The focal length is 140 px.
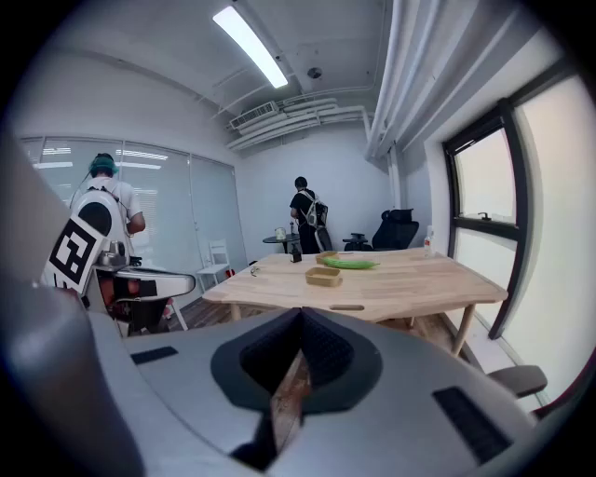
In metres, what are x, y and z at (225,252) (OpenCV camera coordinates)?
(-1.207, 0.243, 2.121)

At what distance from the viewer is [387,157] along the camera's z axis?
70.76 inches

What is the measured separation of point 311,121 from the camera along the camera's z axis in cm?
204.3

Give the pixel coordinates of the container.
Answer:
(322, 277)

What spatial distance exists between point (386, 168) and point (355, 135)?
826mm

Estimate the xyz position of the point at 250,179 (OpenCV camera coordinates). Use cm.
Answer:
(-107.4, -128.3, 285.0)

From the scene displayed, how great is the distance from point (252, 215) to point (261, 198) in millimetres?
408

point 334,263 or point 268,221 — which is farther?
point 268,221

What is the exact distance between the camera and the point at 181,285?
14.5 centimetres

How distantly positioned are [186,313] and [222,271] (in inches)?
38.35

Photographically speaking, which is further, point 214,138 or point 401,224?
point 214,138

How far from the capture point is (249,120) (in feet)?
6.403

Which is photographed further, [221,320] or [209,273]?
[209,273]

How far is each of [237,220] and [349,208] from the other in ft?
7.552

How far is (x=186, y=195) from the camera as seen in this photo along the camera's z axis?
1.801 metres

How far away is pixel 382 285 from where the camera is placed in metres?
0.534

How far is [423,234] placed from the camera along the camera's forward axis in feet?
4.592

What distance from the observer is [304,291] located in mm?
592
